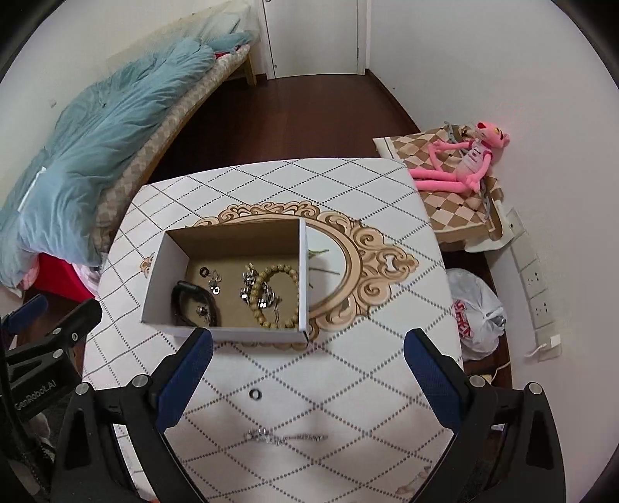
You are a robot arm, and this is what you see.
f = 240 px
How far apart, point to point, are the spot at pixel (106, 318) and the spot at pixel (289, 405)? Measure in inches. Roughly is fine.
~13 inches
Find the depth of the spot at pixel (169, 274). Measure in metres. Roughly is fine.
~0.26 metres
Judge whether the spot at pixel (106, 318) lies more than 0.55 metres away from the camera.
Nope
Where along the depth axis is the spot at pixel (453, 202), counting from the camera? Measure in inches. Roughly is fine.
~24 inches
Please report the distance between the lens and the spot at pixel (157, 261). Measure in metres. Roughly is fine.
~0.24 metres
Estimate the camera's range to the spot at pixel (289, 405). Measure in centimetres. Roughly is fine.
~22 centimetres
